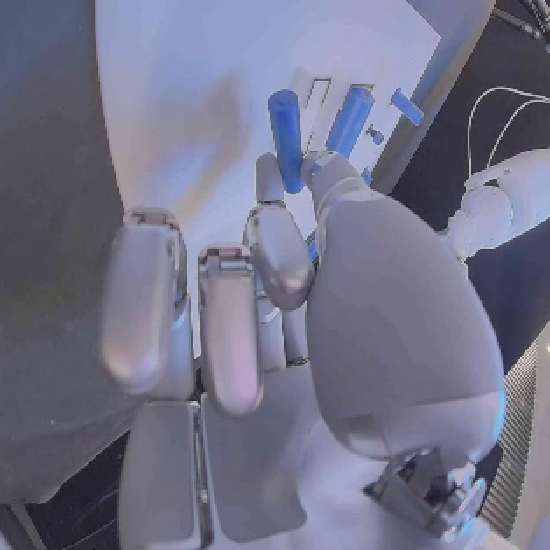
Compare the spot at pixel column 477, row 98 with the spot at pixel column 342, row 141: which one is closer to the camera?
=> the spot at pixel column 342, row 141
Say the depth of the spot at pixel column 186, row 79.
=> 3.4 in
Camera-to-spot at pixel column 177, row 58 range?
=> 3.1 in
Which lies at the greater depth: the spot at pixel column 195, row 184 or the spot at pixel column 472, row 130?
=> the spot at pixel column 472, row 130
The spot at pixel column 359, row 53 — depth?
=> 5.6 in
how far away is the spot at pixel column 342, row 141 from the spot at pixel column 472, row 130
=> 25.9 in
